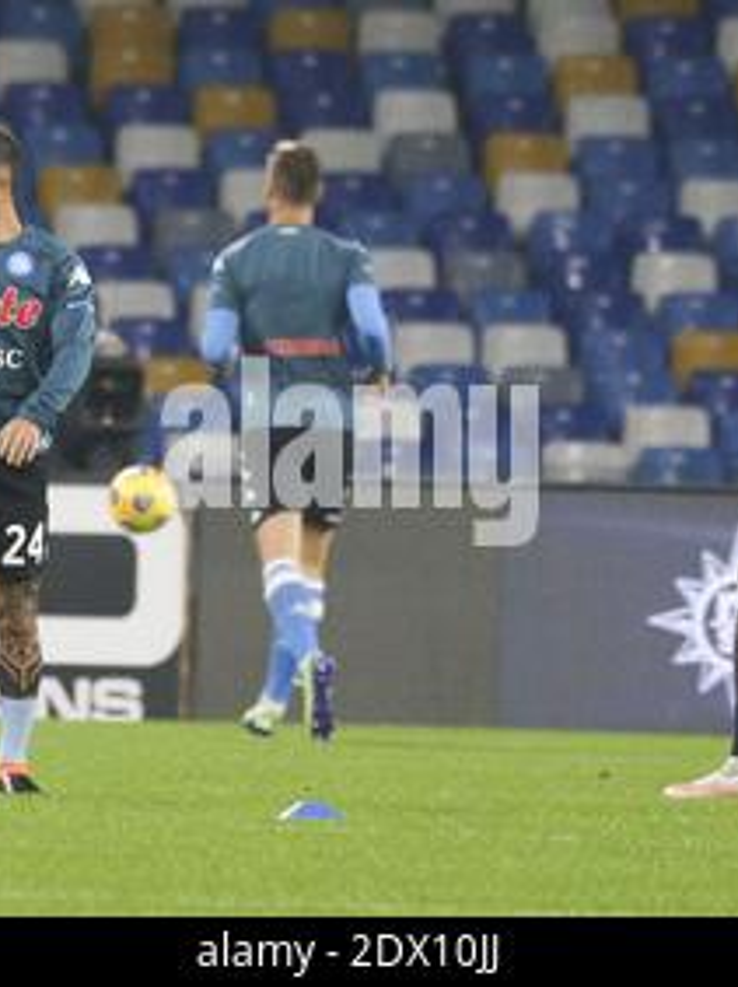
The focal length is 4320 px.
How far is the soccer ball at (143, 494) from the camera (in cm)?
1610.9
